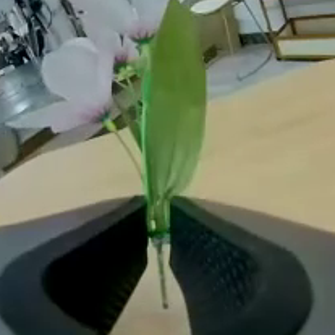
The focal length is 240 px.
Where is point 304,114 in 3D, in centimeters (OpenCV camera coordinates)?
(22.0, -7.3, 35.8)

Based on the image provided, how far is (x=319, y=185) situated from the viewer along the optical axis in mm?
275

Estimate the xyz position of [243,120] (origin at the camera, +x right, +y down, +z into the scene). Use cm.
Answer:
(13.2, -7.6, 40.9)

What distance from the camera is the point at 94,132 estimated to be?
4.669 feet

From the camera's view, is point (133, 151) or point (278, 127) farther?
point (133, 151)

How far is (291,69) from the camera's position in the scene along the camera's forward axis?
125.6 cm

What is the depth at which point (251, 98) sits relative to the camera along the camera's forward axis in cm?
44.4

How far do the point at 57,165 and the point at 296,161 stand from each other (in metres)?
0.47

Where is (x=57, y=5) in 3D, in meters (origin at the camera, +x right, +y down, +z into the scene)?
(-1.202, -1.632, 2.032)

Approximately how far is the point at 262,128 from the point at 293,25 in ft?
4.77

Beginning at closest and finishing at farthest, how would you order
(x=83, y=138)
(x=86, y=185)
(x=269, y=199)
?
(x=269, y=199), (x=86, y=185), (x=83, y=138)

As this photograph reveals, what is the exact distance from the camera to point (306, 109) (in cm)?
36.3

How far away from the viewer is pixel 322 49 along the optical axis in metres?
1.11

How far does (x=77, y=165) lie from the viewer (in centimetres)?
51.3

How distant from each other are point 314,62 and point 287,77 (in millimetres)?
1052

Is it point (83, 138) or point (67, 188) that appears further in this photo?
point (83, 138)

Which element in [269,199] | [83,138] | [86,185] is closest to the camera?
[269,199]

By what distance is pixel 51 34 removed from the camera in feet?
7.38

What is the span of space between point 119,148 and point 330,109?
1.288 feet

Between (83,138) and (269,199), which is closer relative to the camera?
(269,199)

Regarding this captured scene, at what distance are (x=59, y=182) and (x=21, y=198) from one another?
0.311 ft

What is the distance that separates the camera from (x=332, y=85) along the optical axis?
36.9cm

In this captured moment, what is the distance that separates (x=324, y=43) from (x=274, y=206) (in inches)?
50.16
